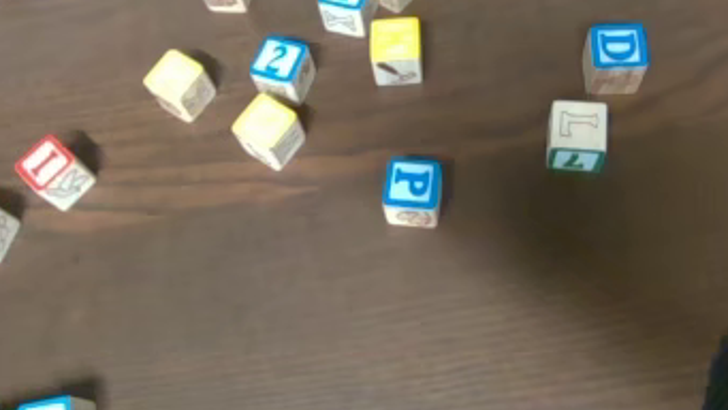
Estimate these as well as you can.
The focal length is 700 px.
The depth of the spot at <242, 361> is thirty-nine centimetres.
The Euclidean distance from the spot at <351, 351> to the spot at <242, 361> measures six centimetres.
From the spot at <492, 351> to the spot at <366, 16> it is twenty-three centimetres.
